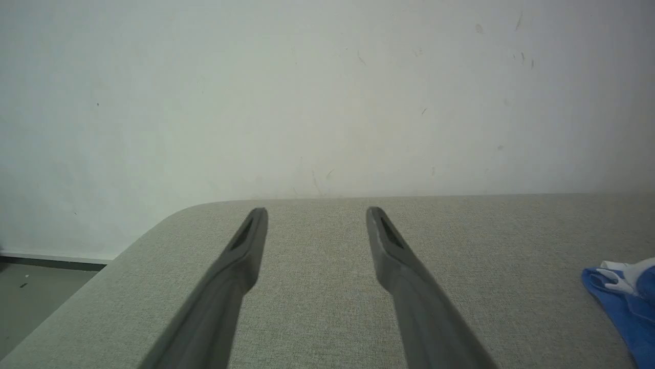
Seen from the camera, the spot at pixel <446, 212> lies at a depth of 36.5cm.
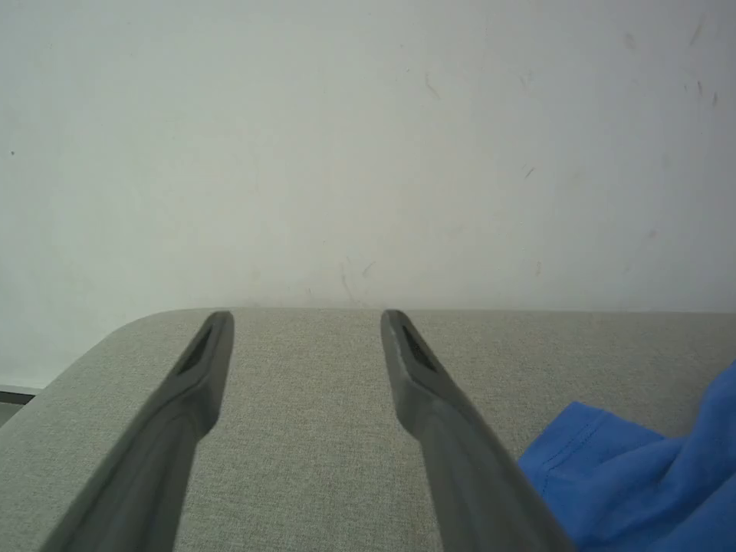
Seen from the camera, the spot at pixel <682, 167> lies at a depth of 44.1cm.
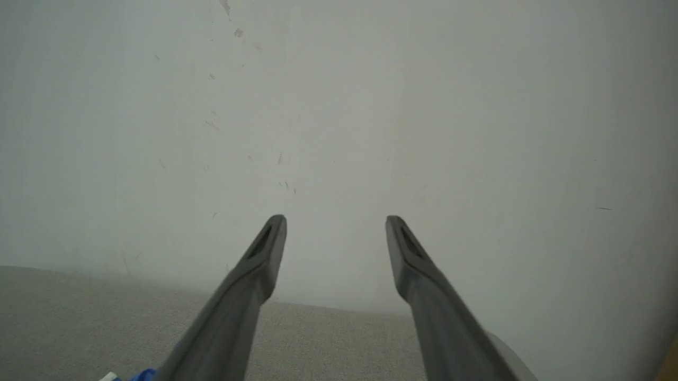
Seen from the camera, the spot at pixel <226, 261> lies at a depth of 58.8cm.
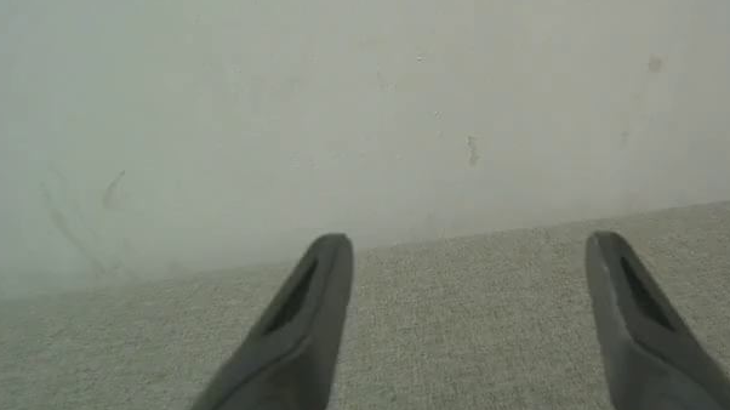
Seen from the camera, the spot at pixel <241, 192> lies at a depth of 38.3cm.
